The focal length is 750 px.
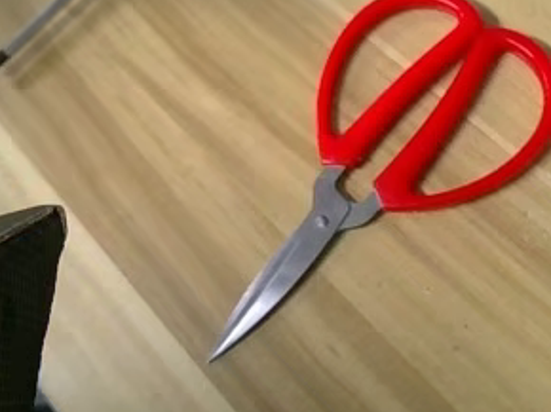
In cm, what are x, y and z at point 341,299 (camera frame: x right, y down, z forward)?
(2.4, 3.3, 27.4)

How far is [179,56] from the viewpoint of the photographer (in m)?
0.320

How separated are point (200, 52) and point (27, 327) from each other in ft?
0.803

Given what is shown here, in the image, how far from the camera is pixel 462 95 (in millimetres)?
280

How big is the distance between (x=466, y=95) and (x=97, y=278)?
0.523 ft

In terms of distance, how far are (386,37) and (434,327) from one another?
0.116 m

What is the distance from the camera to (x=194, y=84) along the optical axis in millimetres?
315

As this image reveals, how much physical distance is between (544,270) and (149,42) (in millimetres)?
187

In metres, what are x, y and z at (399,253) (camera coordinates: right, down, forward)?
(0.045, 0.017, 0.274)

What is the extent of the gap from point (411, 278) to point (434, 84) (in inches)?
2.99

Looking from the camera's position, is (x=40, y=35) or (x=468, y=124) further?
(x=40, y=35)

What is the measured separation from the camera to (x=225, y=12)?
0.322 meters

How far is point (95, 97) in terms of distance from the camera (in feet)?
1.063

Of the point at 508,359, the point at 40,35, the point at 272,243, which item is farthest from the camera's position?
the point at 40,35

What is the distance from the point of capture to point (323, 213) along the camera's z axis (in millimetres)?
281

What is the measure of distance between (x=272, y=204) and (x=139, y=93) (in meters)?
0.080

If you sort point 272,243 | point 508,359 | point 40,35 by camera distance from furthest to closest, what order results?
point 40,35 > point 272,243 > point 508,359

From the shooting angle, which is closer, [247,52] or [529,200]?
[529,200]

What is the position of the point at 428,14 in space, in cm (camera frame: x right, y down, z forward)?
(6.1, -7.7, 29.8)

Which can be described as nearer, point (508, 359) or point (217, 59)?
point (508, 359)

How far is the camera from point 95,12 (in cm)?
33.8

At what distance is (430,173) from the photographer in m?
0.281

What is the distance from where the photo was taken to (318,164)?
292 millimetres
